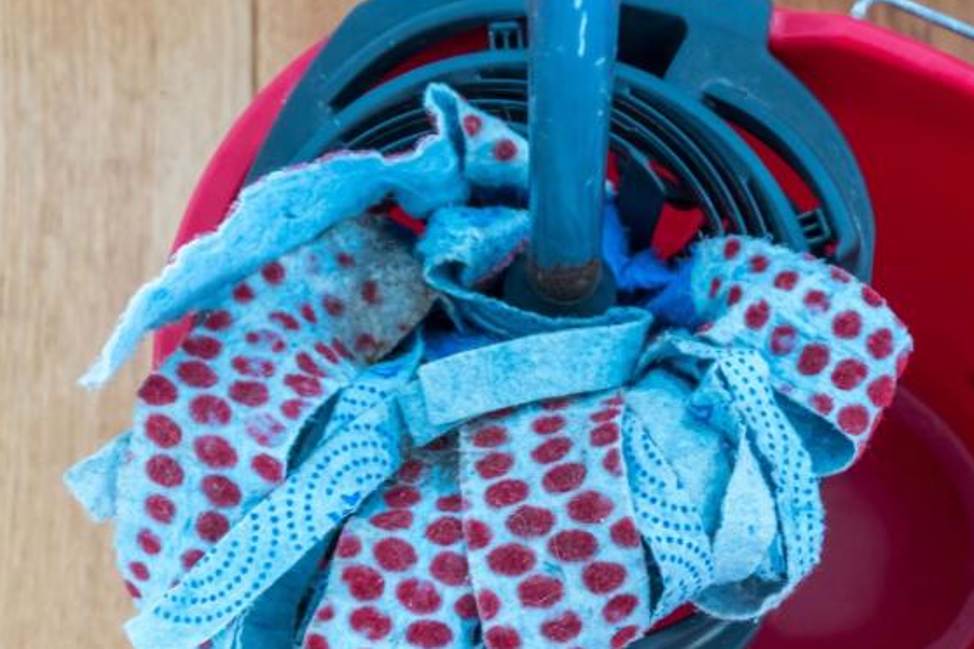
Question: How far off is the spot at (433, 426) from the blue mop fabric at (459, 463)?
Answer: 1.3 centimetres.

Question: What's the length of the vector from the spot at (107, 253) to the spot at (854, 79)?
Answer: 33.7 centimetres.

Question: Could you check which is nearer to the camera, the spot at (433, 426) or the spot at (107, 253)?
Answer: The spot at (433, 426).

